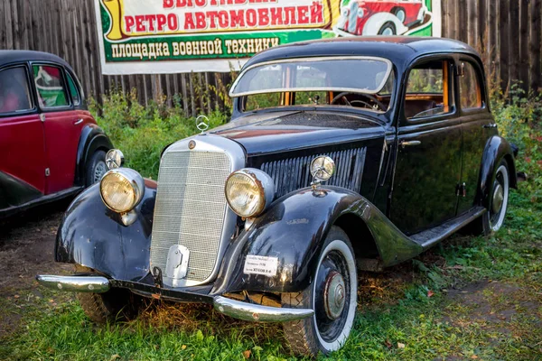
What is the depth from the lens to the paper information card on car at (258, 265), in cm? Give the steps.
Edges: (244, 263), (277, 267)
Real size across the line of sight ≈ 16.3 cm
Size in the image = √((277 - 244)² + (267 - 263)²) = 33 px
Focal length ≈ 630 px
Distance = focal length × real size / size in the image = 630 × 16.3 / 33 = 311.2 cm
